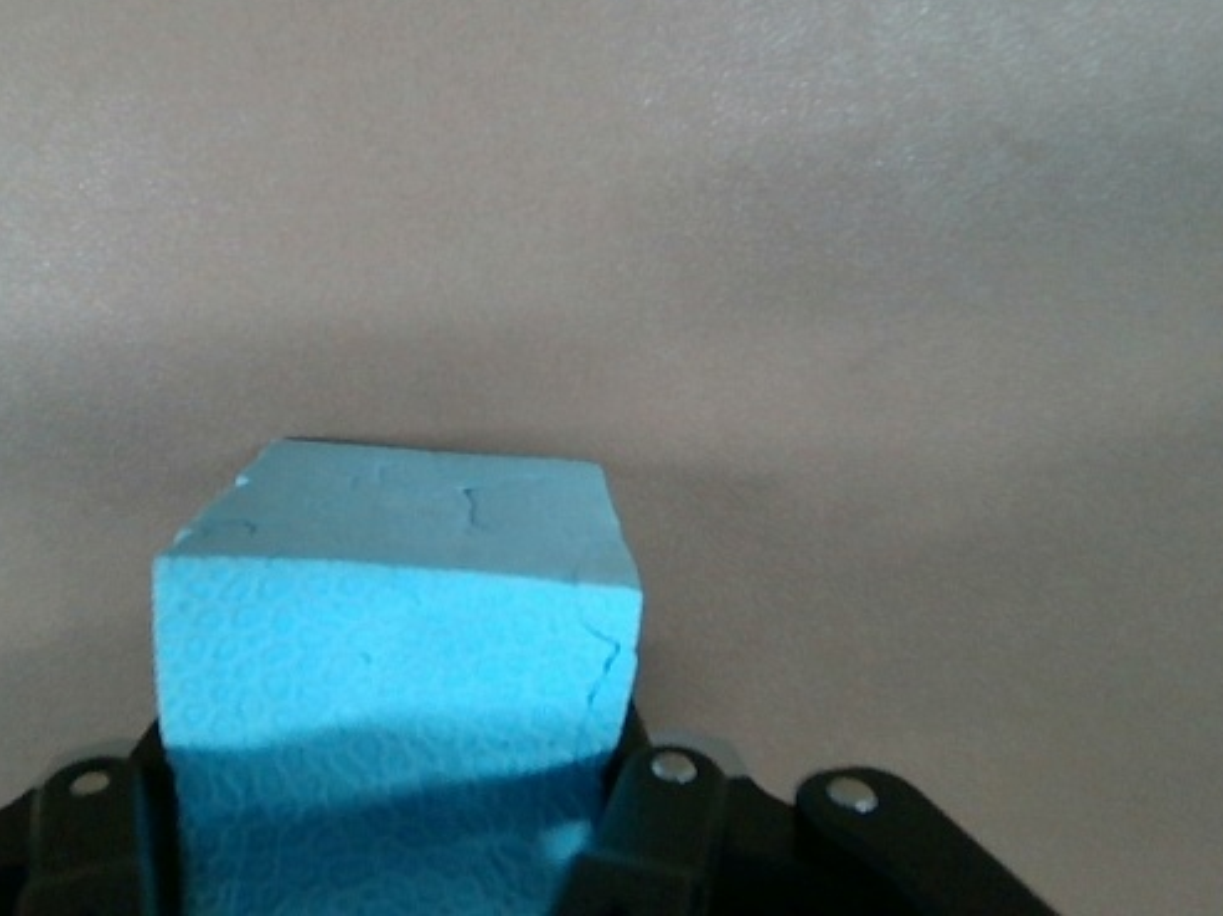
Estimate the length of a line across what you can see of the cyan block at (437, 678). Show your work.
Physical span: about 5.8 cm
Edges: (157, 678), (633, 678)
Span in pixels = 633 - 157 = 476 px
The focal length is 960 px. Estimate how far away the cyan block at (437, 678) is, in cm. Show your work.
Distance from the camera = focal length * physical span / span in pixels = 960 * 5.8 / 476 = 11.7 cm
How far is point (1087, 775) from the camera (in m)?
0.172
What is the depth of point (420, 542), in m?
0.125
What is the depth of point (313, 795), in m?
0.119
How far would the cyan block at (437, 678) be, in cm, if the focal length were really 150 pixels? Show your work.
Distance from the camera = focal length * physical span / span in pixels = 150 * 5.8 / 476 = 1.8 cm
